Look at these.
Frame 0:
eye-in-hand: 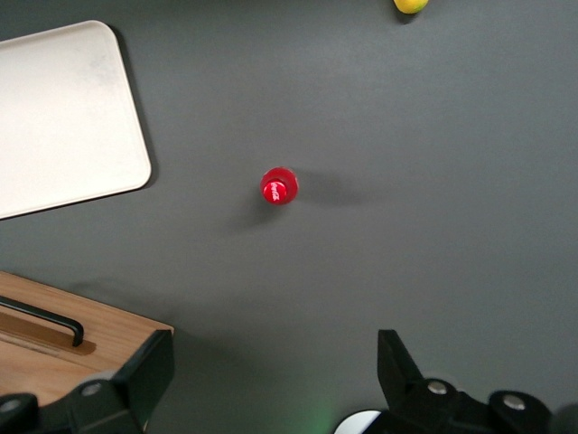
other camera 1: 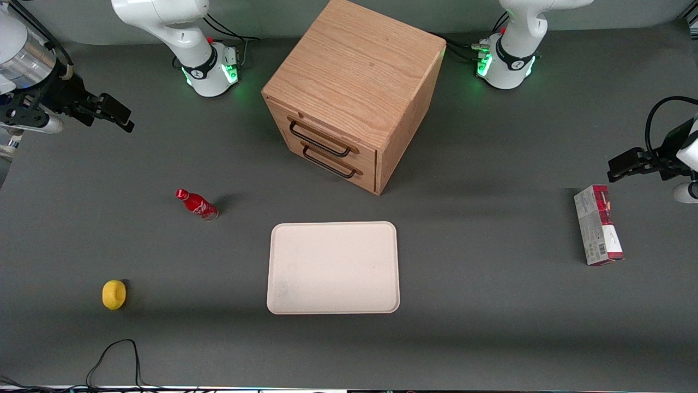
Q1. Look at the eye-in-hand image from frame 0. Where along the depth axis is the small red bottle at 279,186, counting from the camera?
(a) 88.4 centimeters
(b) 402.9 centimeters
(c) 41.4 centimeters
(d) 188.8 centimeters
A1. c

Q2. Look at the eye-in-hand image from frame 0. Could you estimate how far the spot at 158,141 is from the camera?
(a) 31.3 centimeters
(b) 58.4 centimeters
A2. b

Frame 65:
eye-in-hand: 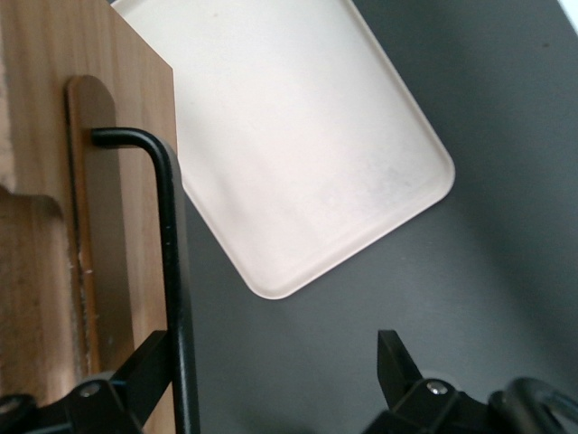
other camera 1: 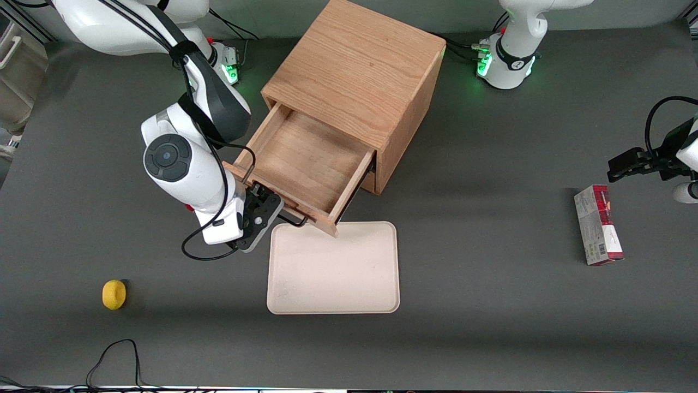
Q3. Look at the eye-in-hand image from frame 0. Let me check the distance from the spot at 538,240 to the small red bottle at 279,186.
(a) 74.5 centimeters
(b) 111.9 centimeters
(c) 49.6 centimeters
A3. c

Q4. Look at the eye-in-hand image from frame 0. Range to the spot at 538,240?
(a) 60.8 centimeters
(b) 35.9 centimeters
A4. a

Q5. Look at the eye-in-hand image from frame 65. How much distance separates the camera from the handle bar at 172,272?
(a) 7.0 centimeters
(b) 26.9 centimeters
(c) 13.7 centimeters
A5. c

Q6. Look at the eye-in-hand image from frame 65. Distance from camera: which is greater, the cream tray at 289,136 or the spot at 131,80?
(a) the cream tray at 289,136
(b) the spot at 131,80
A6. a

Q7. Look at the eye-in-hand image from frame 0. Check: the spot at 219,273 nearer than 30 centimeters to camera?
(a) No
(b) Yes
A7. a

